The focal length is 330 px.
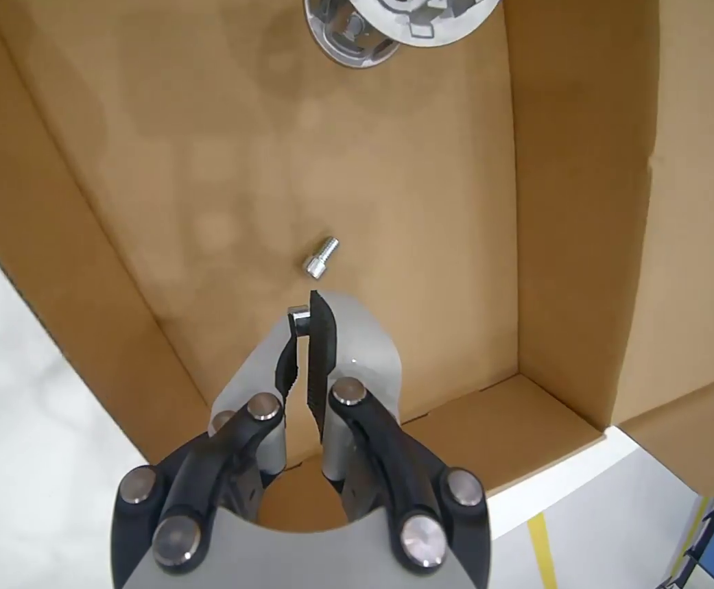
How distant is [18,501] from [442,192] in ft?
0.978

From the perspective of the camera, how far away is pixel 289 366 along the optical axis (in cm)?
10.6

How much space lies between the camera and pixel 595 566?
76.65 inches

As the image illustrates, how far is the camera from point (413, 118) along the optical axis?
15.4cm

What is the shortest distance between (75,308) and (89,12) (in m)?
0.110

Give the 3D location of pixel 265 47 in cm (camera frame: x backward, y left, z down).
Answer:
(-12.6, 3.6, -9.8)

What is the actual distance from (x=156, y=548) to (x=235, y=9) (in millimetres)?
167

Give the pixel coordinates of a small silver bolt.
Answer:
(298, 314)

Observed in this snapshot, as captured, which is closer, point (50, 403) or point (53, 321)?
point (53, 321)

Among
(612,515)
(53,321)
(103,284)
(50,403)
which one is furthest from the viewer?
(612,515)

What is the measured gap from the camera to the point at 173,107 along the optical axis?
0.403 ft

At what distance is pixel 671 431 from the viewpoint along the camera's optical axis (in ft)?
0.597

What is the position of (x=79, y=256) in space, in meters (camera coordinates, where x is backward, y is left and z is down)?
(-0.109, 0.102, -0.013)

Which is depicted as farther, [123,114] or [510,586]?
[510,586]

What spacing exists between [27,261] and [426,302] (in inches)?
7.02

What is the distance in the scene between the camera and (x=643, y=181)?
0.128 metres

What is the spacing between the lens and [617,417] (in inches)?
7.18

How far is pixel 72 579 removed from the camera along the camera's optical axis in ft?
0.615
